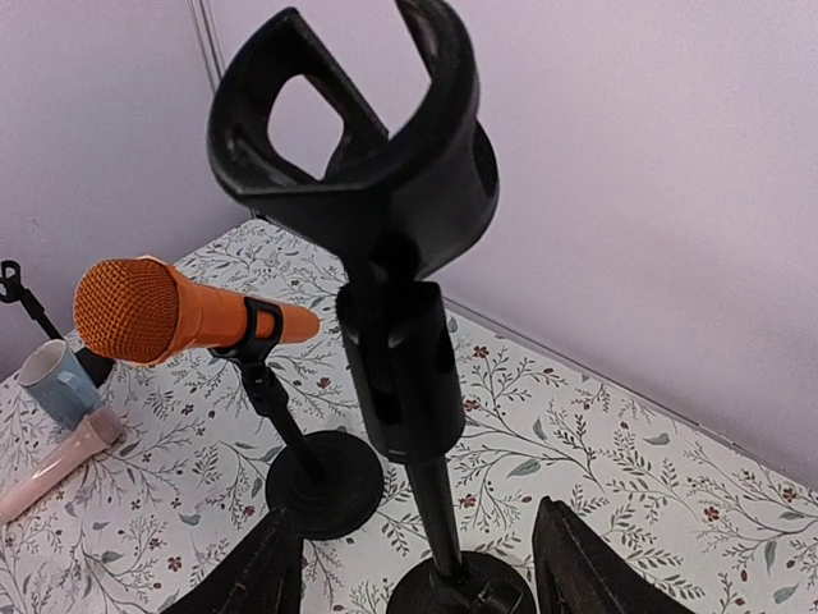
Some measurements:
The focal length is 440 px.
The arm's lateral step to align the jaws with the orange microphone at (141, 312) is 4.2 inches to the left.
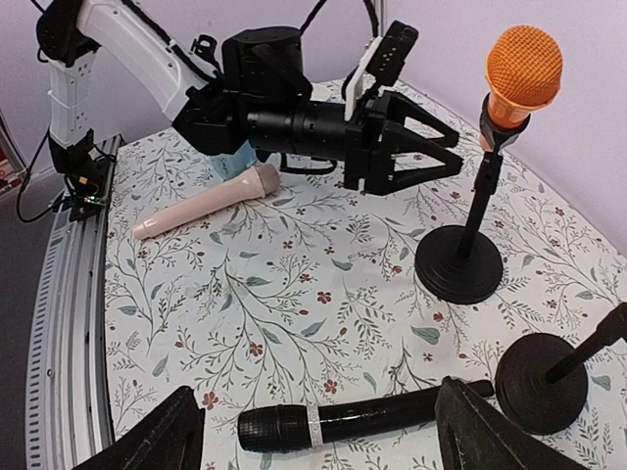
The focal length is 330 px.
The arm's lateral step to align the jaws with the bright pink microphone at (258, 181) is 3.1 inches to the left.
